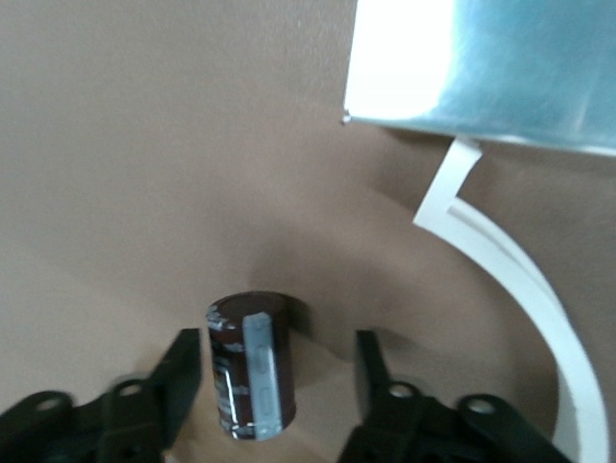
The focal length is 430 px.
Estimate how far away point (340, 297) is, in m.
0.160
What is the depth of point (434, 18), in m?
0.097
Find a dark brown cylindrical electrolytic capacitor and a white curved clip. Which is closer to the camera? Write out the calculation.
Dark brown cylindrical electrolytic capacitor: at (247, 323), depth ~ 14.1 cm
White curved clip: at (444, 215), depth ~ 11.8 cm
Compare the depths: 11.8 < 14.1
Answer: white curved clip
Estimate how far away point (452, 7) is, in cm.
9.5
